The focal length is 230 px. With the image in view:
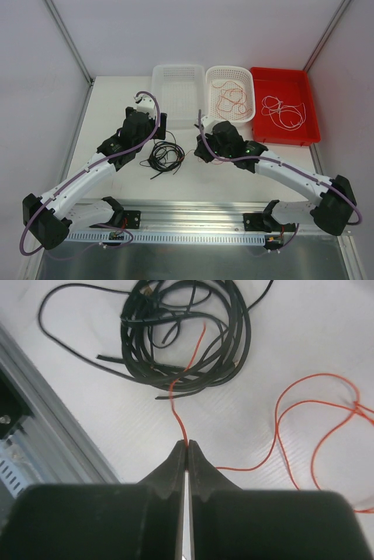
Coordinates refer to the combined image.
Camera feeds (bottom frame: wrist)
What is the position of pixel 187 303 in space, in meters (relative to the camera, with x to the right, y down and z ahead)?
(0.000, -0.144, 0.271)

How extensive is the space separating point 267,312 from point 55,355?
11.28 inches

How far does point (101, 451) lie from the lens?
0.307m

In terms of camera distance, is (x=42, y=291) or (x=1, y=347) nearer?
(x=42, y=291)

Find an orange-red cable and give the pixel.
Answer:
(304, 402)

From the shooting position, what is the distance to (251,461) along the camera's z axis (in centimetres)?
25.9

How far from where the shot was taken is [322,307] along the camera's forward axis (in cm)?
23.7

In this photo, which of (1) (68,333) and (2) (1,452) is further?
(2) (1,452)

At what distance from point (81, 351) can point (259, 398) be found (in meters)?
0.244

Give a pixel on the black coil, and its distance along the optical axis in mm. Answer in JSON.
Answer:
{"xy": [182, 338], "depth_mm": 274}

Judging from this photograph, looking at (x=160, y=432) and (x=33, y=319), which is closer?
(x=160, y=432)

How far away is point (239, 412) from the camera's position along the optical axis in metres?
0.261

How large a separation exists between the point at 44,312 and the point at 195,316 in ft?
0.742

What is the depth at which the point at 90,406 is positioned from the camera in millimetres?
309

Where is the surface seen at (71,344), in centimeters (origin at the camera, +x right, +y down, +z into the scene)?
(-16.2, -10.9, 31.4)

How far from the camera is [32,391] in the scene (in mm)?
334

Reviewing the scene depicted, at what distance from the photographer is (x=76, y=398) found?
31.4 centimetres

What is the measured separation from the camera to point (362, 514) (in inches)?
9.19

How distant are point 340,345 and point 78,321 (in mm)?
323
